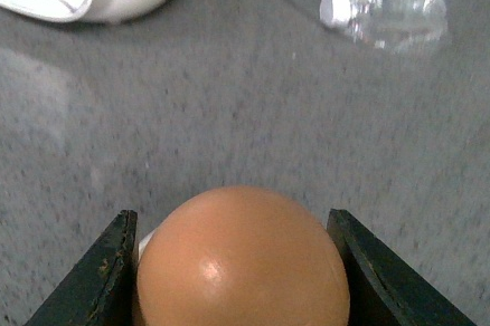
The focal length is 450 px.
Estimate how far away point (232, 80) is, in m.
0.334
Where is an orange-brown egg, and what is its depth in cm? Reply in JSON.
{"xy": [242, 305], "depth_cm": 7.0}
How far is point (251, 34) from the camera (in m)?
0.378
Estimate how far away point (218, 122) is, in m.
0.303
